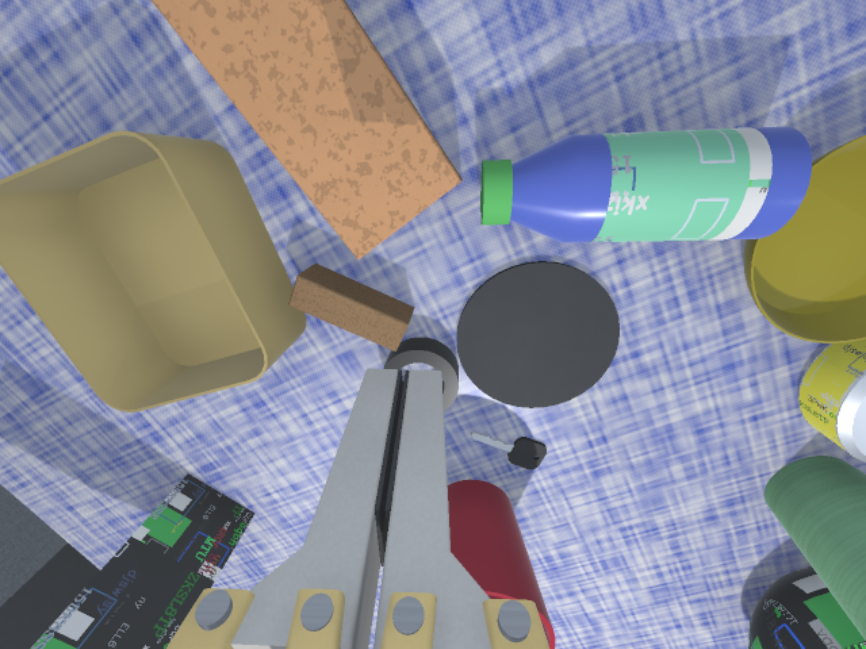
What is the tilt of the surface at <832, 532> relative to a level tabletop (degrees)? 83
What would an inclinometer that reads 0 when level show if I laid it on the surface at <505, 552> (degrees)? 81
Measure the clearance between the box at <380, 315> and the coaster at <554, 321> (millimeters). 29
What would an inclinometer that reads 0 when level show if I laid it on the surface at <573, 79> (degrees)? 0
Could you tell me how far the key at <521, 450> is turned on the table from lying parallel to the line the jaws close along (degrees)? 20
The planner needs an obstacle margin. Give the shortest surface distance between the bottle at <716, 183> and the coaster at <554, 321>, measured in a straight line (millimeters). 20
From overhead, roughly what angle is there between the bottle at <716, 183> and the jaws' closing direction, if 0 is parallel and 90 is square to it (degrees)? 3
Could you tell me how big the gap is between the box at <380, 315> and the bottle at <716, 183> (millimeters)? 66
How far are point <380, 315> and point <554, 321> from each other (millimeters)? 105
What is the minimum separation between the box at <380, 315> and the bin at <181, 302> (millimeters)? 8
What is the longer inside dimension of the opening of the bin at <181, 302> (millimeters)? 123
